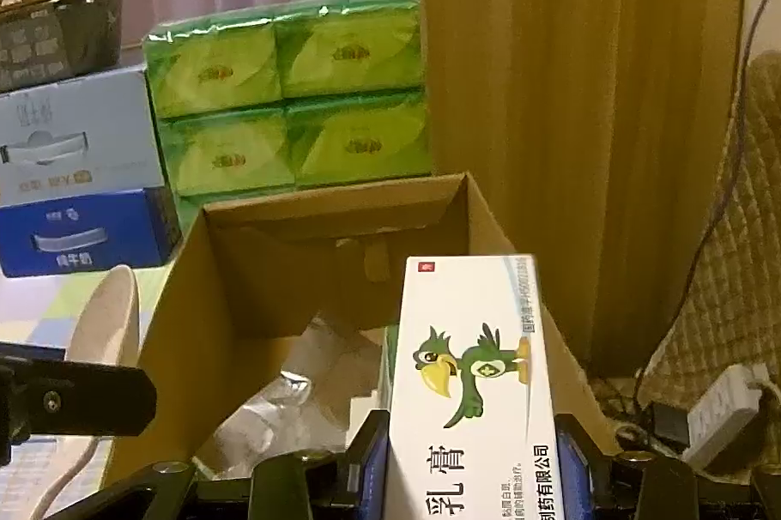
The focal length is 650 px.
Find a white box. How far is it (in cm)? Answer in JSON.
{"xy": [475, 496], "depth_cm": 12.1}
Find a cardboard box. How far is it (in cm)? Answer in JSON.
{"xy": [79, 136], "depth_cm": 56.4}
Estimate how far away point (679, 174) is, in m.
0.95
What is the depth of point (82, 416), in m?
0.14
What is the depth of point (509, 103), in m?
0.84
